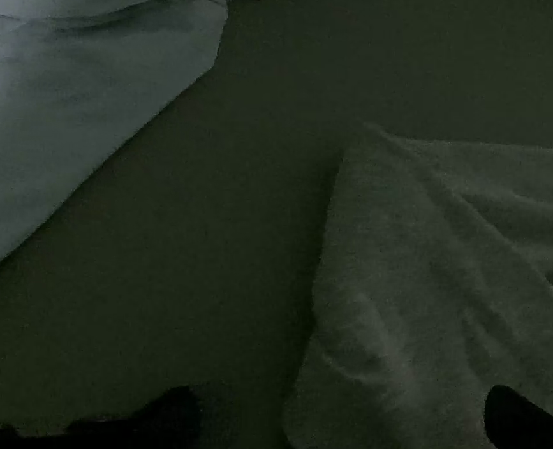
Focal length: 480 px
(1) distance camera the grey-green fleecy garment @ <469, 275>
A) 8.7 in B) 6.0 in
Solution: B
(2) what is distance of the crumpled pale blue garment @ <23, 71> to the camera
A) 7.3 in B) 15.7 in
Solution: A
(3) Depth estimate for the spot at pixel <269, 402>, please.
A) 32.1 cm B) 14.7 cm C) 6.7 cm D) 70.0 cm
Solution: B
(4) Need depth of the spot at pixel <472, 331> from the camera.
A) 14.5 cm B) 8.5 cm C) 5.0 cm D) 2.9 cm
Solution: A
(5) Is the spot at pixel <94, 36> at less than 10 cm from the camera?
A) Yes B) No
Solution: B
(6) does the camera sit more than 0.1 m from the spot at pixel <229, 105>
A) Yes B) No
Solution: A
